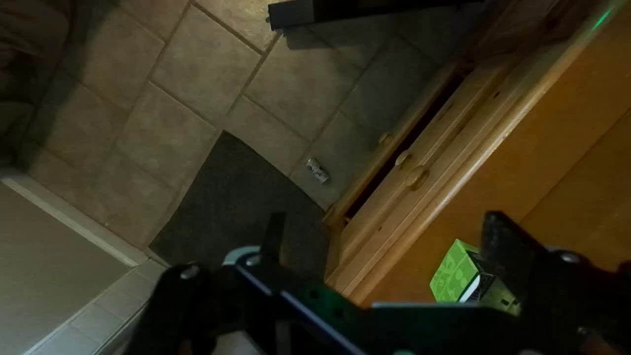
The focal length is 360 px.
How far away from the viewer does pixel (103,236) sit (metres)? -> Approximately 1.642m.
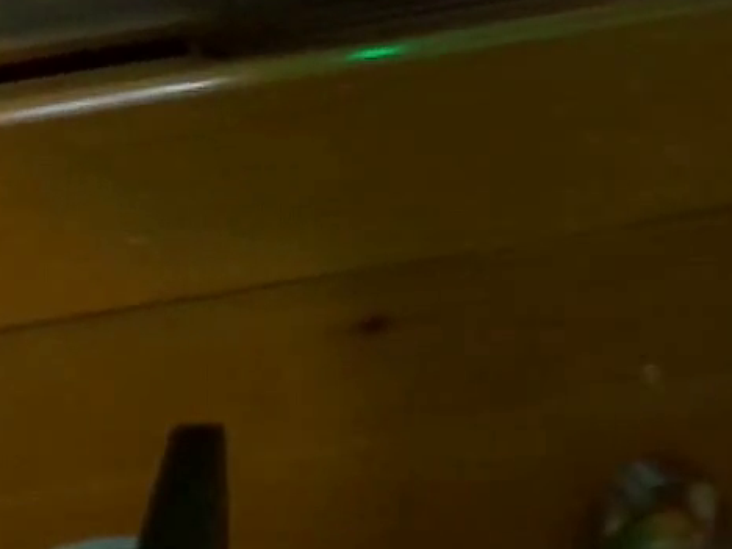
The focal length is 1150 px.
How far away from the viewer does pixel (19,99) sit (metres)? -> Approximately 0.453m.
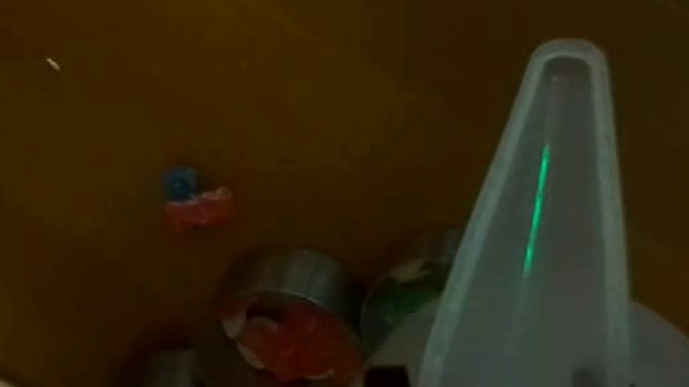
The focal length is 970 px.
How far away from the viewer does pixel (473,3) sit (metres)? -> Approximately 0.328m.
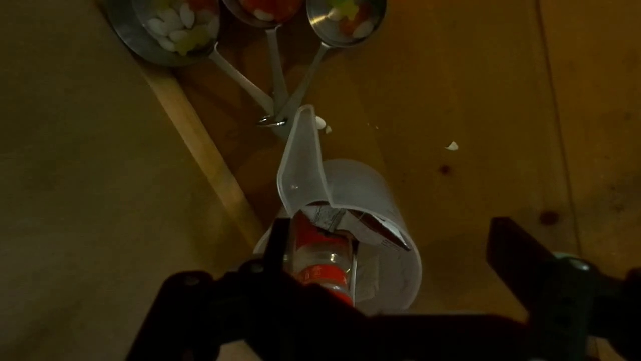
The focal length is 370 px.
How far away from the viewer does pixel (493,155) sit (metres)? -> Approximately 0.348m.
